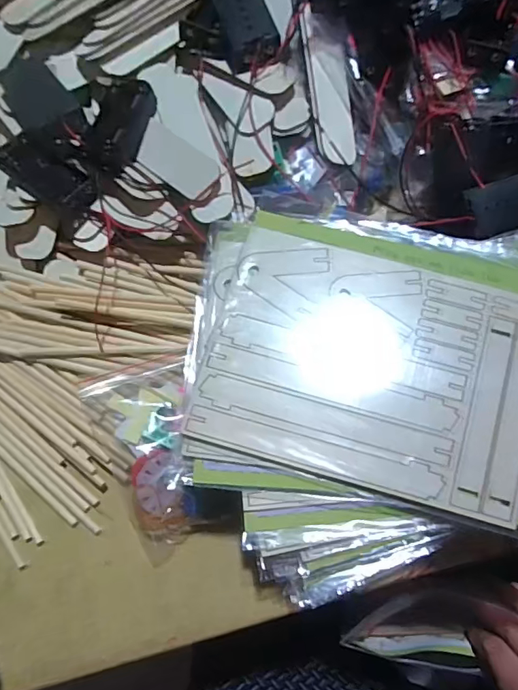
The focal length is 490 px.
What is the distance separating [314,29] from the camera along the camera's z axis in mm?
350

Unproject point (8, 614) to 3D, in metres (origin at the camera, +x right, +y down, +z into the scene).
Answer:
(-0.154, 0.169, 0.295)

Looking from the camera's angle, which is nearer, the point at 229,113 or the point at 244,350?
the point at 244,350

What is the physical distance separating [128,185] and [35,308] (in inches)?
3.98

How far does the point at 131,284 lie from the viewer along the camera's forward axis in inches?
13.68

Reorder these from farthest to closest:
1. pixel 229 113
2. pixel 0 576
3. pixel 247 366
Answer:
1. pixel 229 113
2. pixel 0 576
3. pixel 247 366

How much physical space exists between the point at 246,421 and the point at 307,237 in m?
0.12

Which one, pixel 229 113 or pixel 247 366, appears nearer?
pixel 247 366

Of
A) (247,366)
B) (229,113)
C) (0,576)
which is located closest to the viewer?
(247,366)

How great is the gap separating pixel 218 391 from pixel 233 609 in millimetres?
140

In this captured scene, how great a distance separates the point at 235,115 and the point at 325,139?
0.200ft

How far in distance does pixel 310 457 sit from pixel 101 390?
15.2 cm

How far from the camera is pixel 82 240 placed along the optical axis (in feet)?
1.15

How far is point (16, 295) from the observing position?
0.35 m

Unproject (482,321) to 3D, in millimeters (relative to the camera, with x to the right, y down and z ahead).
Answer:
(126, -11, 271)

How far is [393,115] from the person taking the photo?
1.151 feet

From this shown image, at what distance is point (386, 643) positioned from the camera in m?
0.37

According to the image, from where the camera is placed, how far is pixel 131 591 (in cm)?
29.5

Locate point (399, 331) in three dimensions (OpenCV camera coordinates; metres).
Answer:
(0.079, -0.005, 0.272)

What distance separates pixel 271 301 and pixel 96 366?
13.0cm

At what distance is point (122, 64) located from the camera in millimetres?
367

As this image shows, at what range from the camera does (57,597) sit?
0.30 meters
